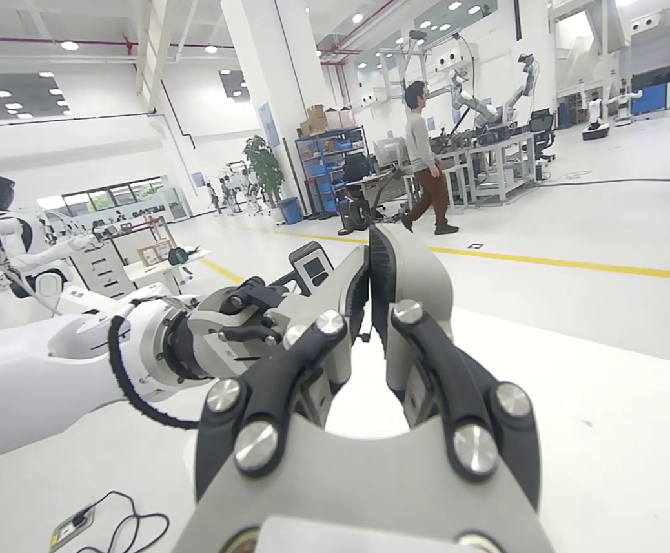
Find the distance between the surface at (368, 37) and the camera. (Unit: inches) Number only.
241.7
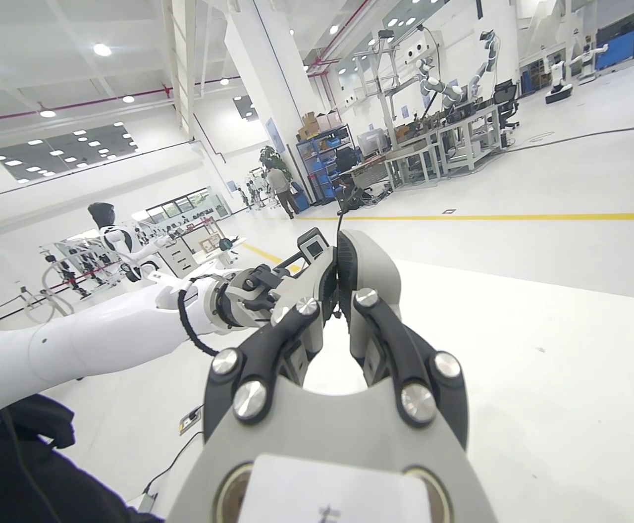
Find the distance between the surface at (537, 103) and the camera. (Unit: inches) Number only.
209.5
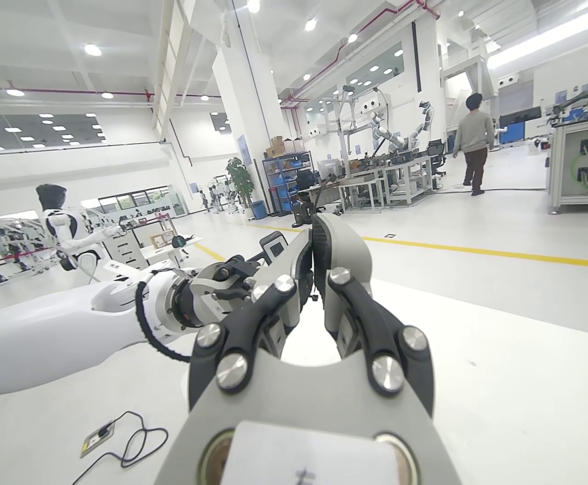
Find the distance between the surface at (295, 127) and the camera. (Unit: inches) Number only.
277.7
